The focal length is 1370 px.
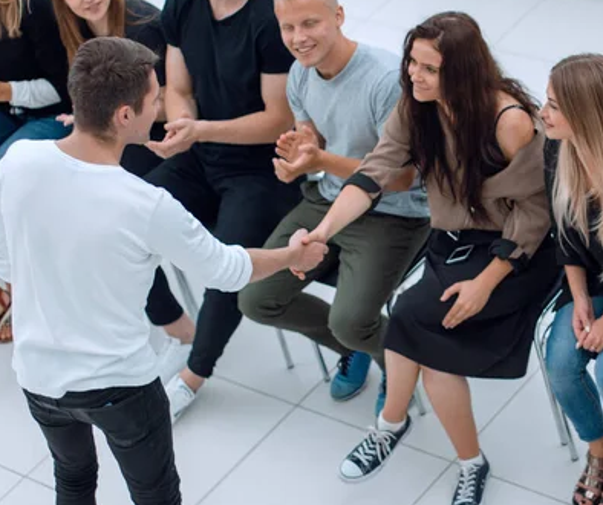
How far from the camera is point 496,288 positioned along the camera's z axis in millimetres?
3232

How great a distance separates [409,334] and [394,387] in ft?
0.63

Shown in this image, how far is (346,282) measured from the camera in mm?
3489

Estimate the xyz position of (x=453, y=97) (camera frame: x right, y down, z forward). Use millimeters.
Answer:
(342, -348, 3093)

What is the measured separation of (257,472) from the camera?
143 inches

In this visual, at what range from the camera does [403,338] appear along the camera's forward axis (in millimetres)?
3305

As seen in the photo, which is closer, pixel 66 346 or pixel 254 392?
pixel 66 346

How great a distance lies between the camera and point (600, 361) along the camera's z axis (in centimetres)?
307

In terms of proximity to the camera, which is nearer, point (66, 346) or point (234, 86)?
point (66, 346)

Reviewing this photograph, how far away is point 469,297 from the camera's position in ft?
10.5

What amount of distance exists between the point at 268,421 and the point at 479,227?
2.97ft

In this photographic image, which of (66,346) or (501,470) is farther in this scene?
(501,470)

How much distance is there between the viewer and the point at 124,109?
2662 millimetres

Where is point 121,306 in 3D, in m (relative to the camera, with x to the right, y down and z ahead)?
(-0.36, 0.11, 2.74)

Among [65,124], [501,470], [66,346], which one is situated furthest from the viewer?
[65,124]

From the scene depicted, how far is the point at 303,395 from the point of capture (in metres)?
3.85

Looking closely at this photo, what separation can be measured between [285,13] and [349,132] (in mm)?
346

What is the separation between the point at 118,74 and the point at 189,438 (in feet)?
4.76

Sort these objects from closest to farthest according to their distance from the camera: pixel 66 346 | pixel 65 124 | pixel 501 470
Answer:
pixel 66 346 → pixel 501 470 → pixel 65 124

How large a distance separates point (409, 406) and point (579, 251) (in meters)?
0.82

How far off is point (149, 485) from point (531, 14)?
2.86 meters

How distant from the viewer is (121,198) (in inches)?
103

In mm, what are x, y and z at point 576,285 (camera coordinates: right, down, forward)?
(625, 75, 3123)
